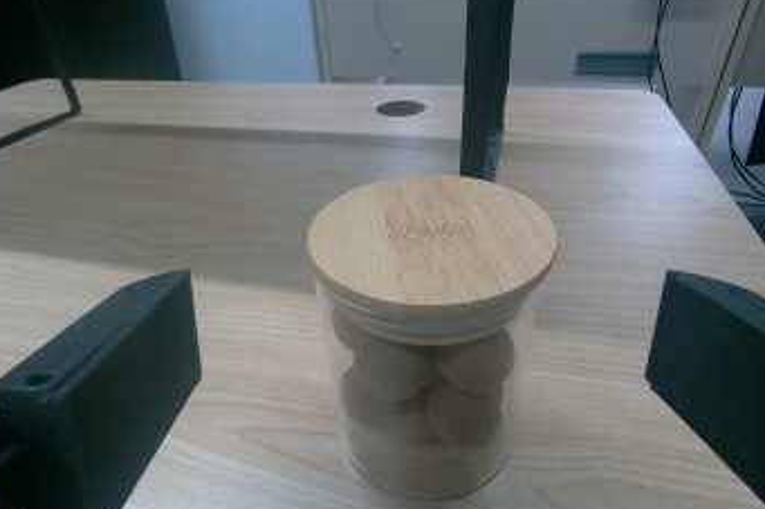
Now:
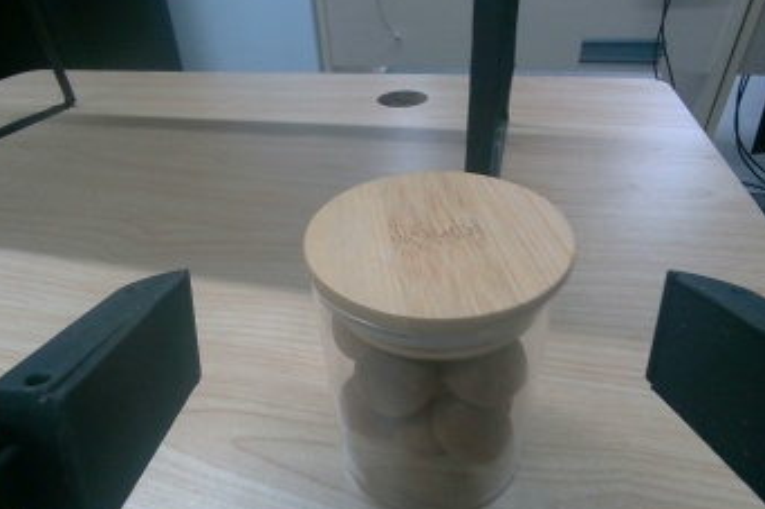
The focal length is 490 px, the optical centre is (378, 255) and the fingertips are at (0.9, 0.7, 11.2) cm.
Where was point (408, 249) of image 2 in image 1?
[403, 244]
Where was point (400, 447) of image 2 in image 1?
[396, 436]
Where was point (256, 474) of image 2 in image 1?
[260, 462]
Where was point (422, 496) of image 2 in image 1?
[417, 482]
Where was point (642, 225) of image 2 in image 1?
[631, 229]
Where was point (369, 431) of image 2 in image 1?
[366, 418]
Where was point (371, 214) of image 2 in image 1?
[369, 213]
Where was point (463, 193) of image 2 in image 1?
[455, 195]
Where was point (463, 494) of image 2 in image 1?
[456, 479]
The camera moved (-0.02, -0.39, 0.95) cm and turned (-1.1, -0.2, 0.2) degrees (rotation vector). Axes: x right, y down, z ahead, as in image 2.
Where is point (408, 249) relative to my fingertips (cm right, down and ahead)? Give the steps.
Match in image 1: (403, 244)
Lens distortion: small
Without the rotation = (403, 244) rotated by (1.1, 0.2, -0.2) degrees = (405, 234)
Shift in y = 234 - 249 = -15 px
Pixels from centre = 234 - 255 = -21 px
Depth = (focal length * move down - pixels from centre * move ahead) / shift = (490 * (-0.39) - (-21) * 0.95) / (-15) = (-191.1 - (-19.95)) / (-15) = -171.15 / (-15) = 11.4 cm
Right of the camera = (x - centre x) * depth / focal length = (408 - 378) * 11.4 / 490 = 0.7 cm
Down from the camera = (y - centre y) * depth / focal length = (249 - 255) * 11.4 / 490 = -0.1 cm
From the fingertips = (right, down, depth) - fingertips = (0.7, -0.1, 11.4) - (0.9, 0.7, 11.2) = (-0.2, -0.8, 0.2) cm
Between the fingers? yes
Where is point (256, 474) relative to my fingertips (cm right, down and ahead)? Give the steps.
Match in image 1: (260, 462)
Lens distortion: small
Without the rotation = (260, 462) rotated by (1.1, 0.2, -0.2) degrees = (263, 451)
Shift in y = 451 - 474 = -23 px
Pixels from centre = 451 - 255 = 196 px
Depth = (focal length * move down - pixels from centre * move ahead) / shift = (490 * (-0.39) - 196 * 0.95) / (-23) = (-191.1 - 186.2) / (-23) = -377.3 / (-23) = 16.4 cm
Right of the camera = (x - centre x) * depth / focal length = (256 - 378) * 16.4 / 490 = -4.1 cm
Down from the camera = (y - centre y) * depth / focal length = (474 - 255) * 16.4 / 490 = 7.3 cm
From the fingertips = (right, down, depth) - fingertips = (-4.1, 7.3, 16.4) - (0.9, 0.7, 11.2) = (-5.0, 6.6, 5.2) cm
Between the fingers? no
